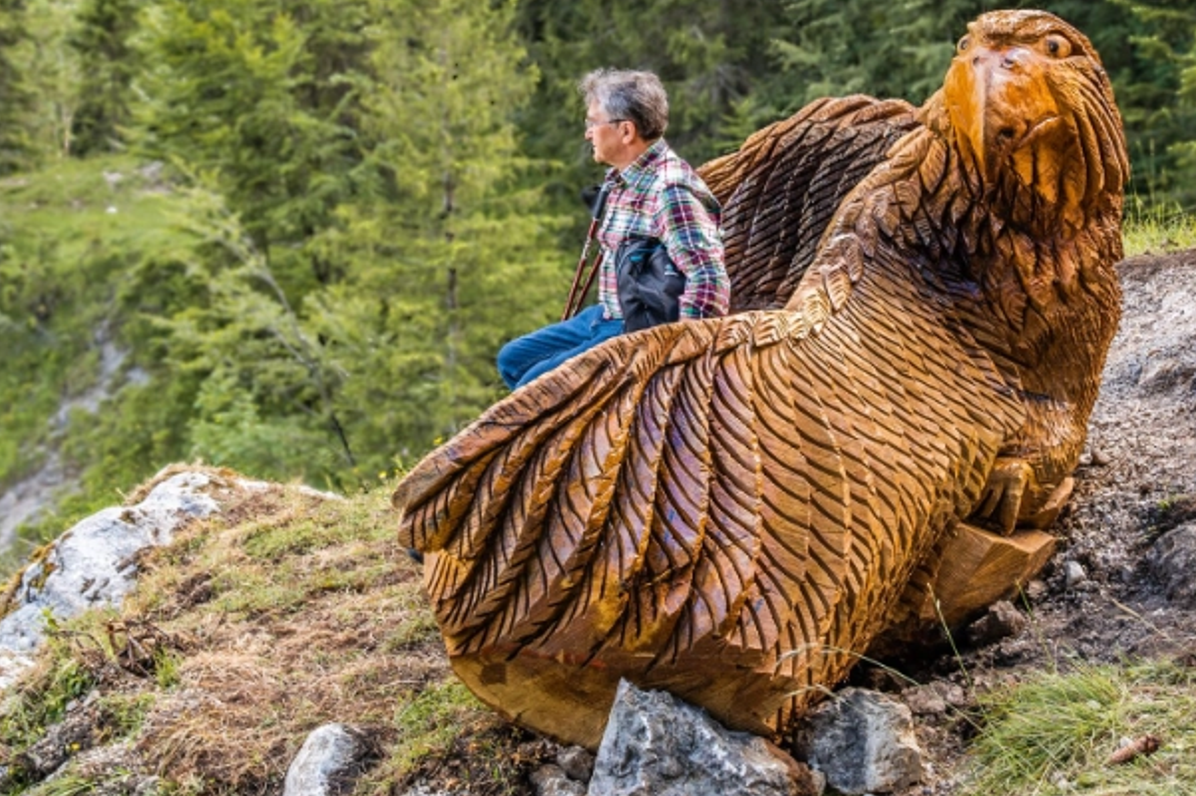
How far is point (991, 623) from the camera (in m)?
4.42
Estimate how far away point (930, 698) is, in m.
4.11
